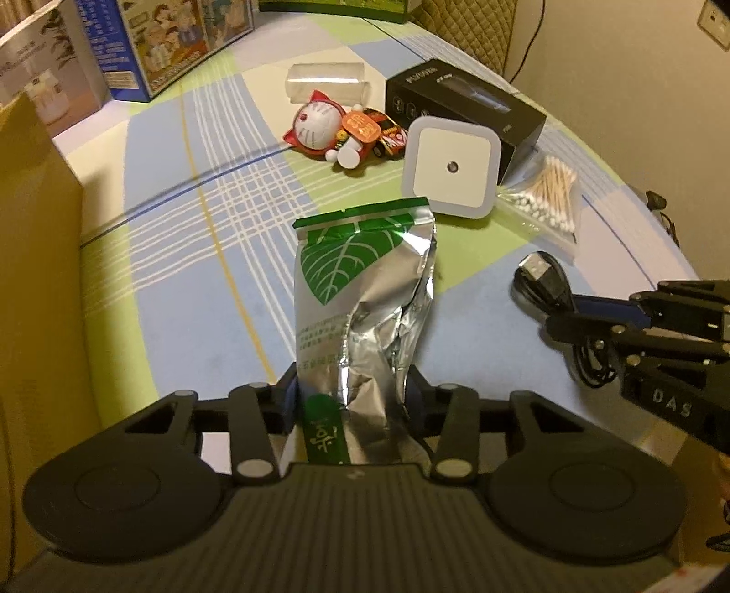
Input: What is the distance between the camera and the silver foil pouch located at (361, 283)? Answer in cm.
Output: ~14.3 cm
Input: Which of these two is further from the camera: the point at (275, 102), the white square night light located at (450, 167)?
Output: the point at (275, 102)
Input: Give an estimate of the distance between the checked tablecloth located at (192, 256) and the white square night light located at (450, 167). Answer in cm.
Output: ~18.5 cm
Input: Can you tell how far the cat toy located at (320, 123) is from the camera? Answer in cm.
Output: ~23.2 cm
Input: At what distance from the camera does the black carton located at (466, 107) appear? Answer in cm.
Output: ~23.5 cm
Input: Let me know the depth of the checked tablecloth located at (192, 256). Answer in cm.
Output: ~21.7 cm
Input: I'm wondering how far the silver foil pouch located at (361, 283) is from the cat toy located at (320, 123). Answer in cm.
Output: ~15.2 cm
